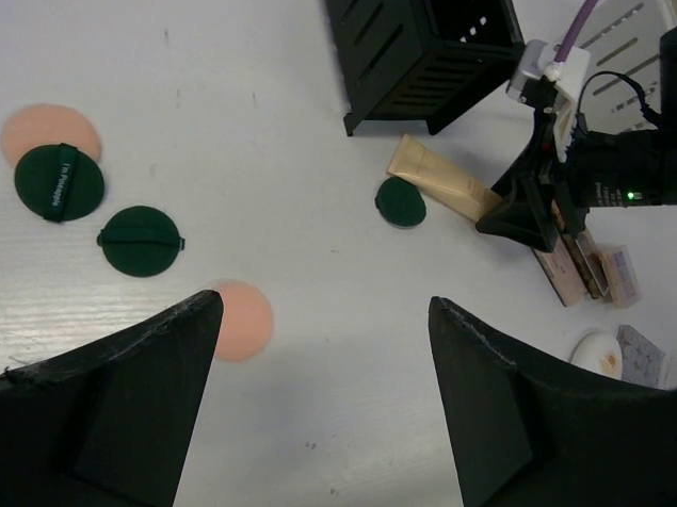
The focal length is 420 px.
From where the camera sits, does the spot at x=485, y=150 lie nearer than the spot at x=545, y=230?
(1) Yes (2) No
(2) No
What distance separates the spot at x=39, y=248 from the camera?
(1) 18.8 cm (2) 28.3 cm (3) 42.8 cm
(2) 28.3 cm
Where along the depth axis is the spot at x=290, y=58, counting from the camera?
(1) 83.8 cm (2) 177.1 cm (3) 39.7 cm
(3) 39.7 cm
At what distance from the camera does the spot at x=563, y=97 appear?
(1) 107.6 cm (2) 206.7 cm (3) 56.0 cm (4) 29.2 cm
(4) 29.2 cm
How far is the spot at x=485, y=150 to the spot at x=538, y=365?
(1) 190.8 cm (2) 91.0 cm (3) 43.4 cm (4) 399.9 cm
(3) 43.4 cm
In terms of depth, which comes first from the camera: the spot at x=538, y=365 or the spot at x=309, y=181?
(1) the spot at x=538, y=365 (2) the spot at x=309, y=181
(1) the spot at x=538, y=365
